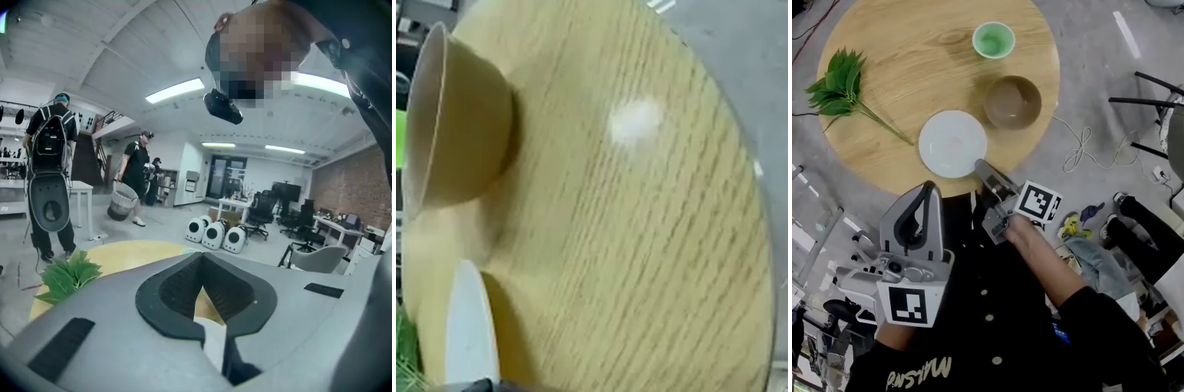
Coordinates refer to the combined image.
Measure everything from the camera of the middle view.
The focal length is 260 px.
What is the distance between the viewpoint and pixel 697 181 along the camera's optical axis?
0.075 metres

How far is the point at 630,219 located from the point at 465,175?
3.16 inches

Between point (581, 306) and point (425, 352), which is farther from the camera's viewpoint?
point (425, 352)

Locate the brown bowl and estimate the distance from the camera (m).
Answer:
(466, 136), 0.108 m

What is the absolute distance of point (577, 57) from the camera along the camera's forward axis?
0.382 feet

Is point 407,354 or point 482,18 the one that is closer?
point 482,18

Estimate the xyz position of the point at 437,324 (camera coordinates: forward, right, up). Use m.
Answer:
(0.239, -0.169, -0.144)

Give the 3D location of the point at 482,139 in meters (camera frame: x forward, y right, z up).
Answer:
(0.118, -0.049, 0.028)

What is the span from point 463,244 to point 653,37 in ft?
0.603

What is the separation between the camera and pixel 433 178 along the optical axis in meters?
0.102

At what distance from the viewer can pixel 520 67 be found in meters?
0.153

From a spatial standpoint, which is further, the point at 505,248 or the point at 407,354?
the point at 407,354

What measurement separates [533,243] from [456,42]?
10.0 centimetres

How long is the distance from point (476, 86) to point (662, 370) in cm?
12.9

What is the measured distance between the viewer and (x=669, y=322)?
0.074 metres

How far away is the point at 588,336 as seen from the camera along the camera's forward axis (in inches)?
3.66

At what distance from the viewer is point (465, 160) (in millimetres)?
113

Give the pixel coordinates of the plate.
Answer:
(469, 322)

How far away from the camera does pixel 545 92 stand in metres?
0.131
